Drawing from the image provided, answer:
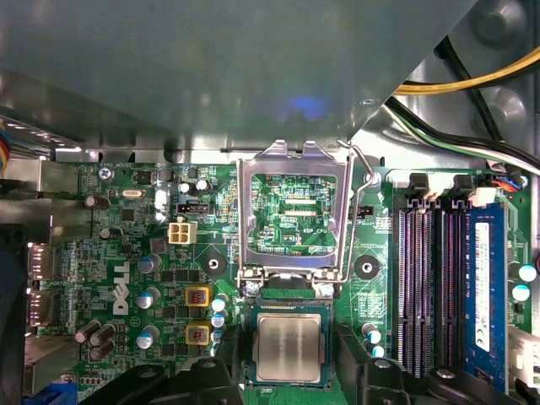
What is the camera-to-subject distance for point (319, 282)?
0.161 metres

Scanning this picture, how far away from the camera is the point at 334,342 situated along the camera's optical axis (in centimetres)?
14.9

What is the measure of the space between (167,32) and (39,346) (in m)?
0.154

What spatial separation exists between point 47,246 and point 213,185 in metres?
0.087

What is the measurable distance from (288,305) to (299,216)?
0.043m

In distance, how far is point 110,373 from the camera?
0.539ft

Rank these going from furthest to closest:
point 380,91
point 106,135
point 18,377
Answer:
point 106,135
point 18,377
point 380,91

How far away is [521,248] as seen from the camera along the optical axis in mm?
162

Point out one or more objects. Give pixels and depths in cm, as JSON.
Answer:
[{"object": "cpu", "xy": [288, 348], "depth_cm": 15.7}, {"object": "load plate", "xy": [293, 211], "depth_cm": 16.5}]

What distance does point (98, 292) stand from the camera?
0.544 ft

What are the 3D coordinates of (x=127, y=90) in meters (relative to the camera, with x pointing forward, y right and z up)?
(0.094, -0.040, 0.033)

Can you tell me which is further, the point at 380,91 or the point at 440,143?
the point at 440,143

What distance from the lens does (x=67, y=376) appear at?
0.537ft

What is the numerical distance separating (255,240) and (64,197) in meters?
0.092

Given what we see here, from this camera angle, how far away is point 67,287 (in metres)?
0.166

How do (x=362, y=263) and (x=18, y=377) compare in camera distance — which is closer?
(x=18, y=377)

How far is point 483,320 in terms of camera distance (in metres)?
0.139

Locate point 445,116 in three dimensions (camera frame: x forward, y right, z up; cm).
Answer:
(17.4, 9.2, 4.8)
